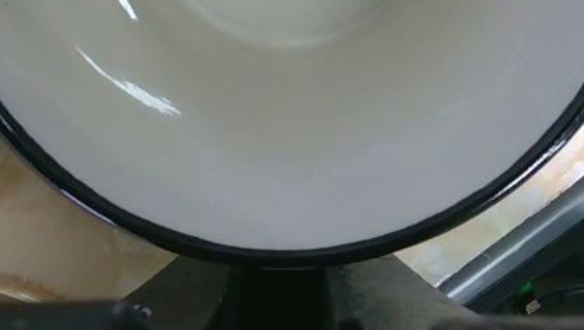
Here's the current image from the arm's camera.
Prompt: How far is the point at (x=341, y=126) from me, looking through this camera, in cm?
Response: The point at (x=341, y=126) sits about 12.4 cm away.

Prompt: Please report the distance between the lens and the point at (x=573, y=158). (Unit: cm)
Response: I'd say 22.5 cm.

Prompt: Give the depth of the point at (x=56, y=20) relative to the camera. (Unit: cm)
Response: Approximately 10.8 cm.

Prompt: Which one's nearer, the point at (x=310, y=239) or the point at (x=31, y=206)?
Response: The point at (x=310, y=239) is nearer the lens.

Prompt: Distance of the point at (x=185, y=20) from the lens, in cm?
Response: Somewhere near 15.3 cm.

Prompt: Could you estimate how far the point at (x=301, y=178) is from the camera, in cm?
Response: Looks like 11.4 cm.

